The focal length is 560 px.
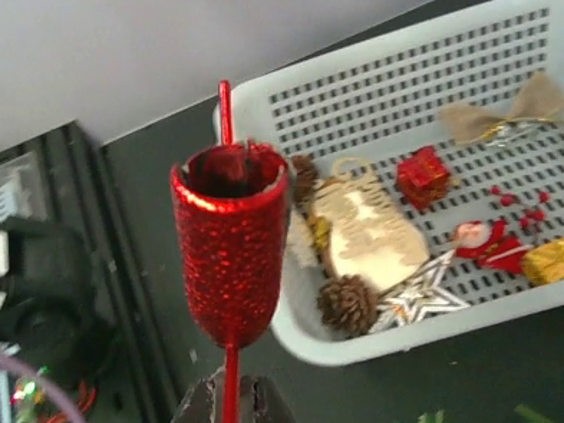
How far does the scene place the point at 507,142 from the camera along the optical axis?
1.705 feet

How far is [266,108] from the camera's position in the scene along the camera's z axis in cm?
49.4

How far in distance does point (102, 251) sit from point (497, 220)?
352 millimetres

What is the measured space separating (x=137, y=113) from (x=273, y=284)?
640 mm

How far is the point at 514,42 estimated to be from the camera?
1.674 feet

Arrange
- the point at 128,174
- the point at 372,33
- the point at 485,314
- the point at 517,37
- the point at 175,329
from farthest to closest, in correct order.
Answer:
the point at 372,33, the point at 128,174, the point at 517,37, the point at 175,329, the point at 485,314

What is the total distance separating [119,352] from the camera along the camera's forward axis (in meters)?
0.452

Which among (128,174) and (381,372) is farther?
(128,174)

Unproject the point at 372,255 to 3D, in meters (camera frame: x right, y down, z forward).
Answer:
(0.070, 0.035, 0.451)

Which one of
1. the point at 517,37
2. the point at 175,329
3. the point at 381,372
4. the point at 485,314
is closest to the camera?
the point at 485,314

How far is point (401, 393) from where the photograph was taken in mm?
416

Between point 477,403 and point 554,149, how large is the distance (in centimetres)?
23.8

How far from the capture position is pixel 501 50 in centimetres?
51.3

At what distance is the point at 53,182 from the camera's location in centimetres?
60.0

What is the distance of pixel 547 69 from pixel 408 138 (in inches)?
5.28

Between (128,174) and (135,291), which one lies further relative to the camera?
(128,174)

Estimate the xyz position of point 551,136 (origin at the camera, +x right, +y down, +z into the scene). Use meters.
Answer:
(0.236, -0.066, 0.523)

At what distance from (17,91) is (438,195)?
457 mm

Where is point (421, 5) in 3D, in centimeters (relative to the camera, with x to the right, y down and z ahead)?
(18.0, -27.0, 75.6)

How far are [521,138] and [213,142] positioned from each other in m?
0.298

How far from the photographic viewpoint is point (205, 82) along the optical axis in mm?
701

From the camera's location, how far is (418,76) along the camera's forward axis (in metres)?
0.511
